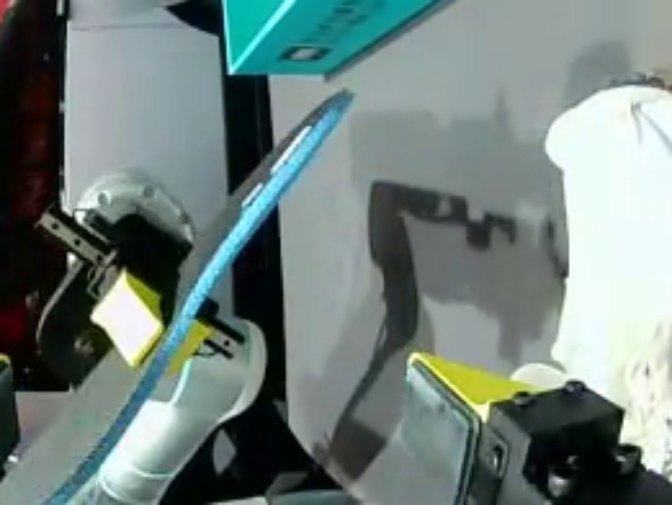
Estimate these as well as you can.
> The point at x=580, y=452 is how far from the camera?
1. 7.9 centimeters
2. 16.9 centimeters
1
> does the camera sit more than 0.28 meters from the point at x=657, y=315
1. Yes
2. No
2
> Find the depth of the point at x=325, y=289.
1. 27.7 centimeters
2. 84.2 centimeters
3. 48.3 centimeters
2
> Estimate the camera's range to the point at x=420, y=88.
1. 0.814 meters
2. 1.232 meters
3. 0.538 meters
3
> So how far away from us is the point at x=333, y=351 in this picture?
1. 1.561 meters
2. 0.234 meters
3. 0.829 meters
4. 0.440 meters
3
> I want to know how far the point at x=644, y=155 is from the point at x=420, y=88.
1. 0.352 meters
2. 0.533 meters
1
